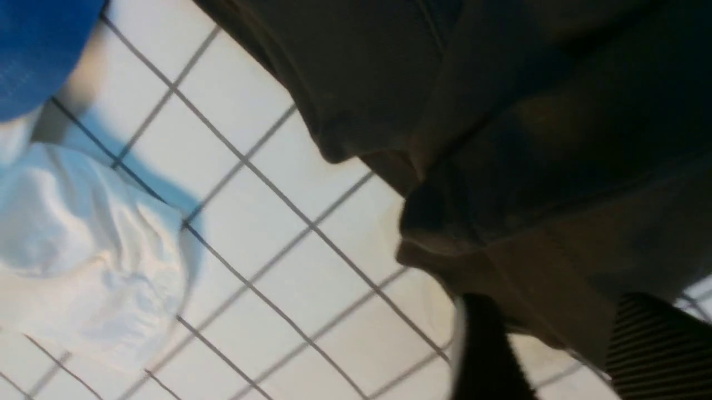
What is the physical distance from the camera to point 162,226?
8.51 inches

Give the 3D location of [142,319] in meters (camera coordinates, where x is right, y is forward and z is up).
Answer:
(-0.105, 0.246, -0.055)

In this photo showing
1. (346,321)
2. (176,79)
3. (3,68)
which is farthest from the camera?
(346,321)

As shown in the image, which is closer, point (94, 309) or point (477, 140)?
point (477, 140)

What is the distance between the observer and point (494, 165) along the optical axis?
0.542ft

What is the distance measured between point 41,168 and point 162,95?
0.055 m

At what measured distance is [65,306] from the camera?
0.238 meters

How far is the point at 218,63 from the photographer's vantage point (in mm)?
193

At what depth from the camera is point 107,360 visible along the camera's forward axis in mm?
251

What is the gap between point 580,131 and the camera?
0.155 m

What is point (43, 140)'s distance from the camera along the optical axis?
220mm

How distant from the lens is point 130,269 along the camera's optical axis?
232 mm

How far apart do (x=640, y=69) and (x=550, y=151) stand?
3.3 centimetres

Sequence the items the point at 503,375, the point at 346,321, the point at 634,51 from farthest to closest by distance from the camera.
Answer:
the point at 346,321 → the point at 634,51 → the point at 503,375

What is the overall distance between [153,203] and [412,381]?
144 millimetres

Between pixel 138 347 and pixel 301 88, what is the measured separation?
157 mm

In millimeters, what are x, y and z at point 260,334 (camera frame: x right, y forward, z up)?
(-48, 247, -63)

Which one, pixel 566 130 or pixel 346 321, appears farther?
pixel 346 321

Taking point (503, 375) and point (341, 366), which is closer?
point (503, 375)

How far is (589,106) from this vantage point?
6.01 inches

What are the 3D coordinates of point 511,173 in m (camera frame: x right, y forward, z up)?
(0.050, 0.163, 0.011)

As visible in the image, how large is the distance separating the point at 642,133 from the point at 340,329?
14.8 centimetres

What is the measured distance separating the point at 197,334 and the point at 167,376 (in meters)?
0.041
